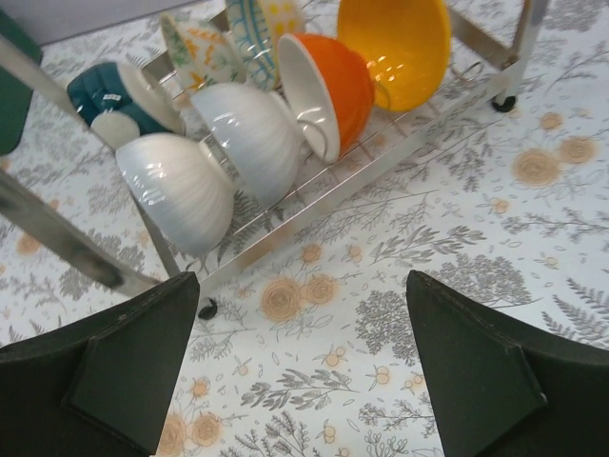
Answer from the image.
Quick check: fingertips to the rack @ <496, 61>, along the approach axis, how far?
About 10.2 in along the axis.
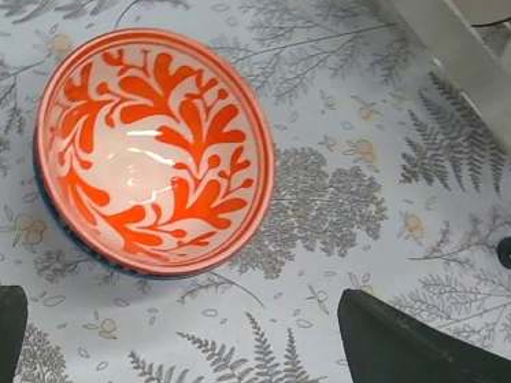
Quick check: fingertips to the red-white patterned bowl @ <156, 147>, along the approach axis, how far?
About 5.4 in along the axis.
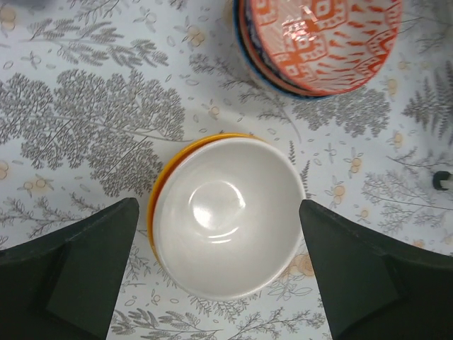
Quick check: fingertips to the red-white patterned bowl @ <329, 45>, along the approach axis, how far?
About 5.7 in along the axis.
